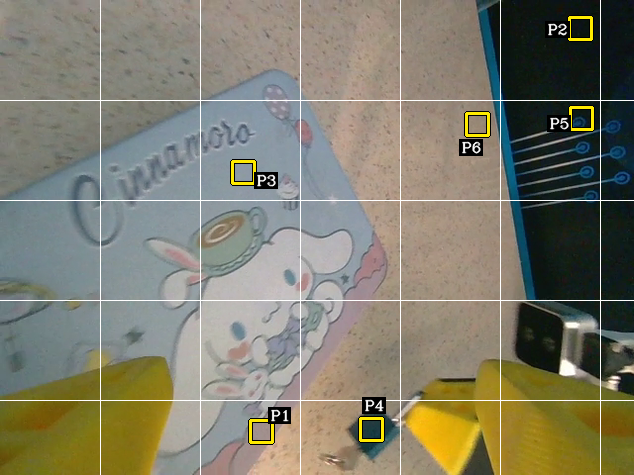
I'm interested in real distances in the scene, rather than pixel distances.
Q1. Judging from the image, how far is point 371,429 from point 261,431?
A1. 0.093 m

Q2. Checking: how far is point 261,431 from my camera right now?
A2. 0.156 m

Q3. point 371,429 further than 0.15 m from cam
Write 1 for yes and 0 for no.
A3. 1

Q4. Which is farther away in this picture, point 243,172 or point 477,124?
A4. point 477,124

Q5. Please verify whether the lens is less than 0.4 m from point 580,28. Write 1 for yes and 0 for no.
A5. 0

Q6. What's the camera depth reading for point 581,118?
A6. 0.566 m

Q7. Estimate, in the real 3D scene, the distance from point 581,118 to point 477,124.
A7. 0.172 m

